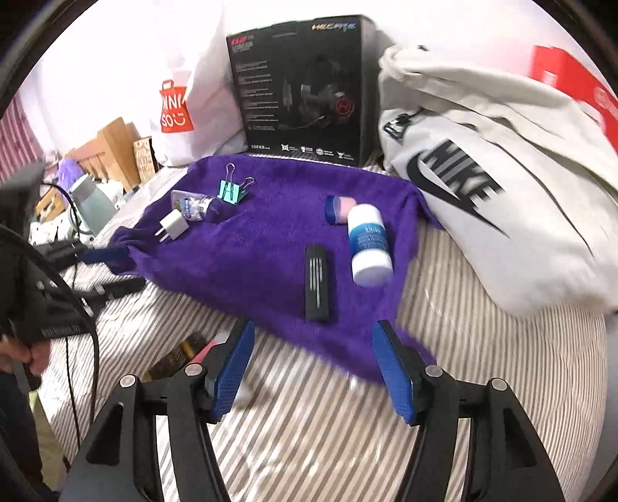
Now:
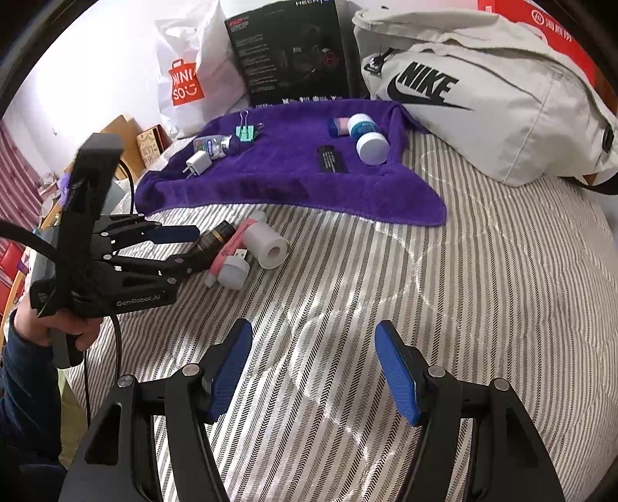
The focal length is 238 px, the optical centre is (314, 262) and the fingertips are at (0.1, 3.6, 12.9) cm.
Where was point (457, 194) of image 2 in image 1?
[455, 338]
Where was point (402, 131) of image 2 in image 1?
[413, 231]
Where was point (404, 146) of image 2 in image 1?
[411, 254]
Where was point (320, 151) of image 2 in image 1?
[308, 254]
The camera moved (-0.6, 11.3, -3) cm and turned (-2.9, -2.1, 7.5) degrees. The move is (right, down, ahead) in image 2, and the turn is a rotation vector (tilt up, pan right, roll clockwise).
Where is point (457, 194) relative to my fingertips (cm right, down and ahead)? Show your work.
Same point in image 1: (455, 338)
Lens distortion: too large to triangulate
Depth by eye ≈ 20.8 cm
Right of the camera ≈ 14.9 cm
Down from the camera ≈ -7.0 cm
Offset = (right, down, depth) − fingertips = (14.9, -7.0, 20.8) − (0.1, 3.6, 12.9) = (14.8, -10.6, 7.9) cm
Would the fingertips close on that exact spot? no
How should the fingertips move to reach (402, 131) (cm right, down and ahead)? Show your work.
Same point in image 1: (413, 231)
Lens distortion: too large to triangulate
Depth by eye ≈ 23.7 cm
Right of the camera ≈ 10.4 cm
Down from the camera ≈ -15.6 cm
Offset = (right, down, depth) − fingertips = (10.4, -15.6, 23.7) − (0.1, 3.6, 12.9) = (10.3, -19.2, 10.8) cm
Would the fingertips close on that exact spot? no
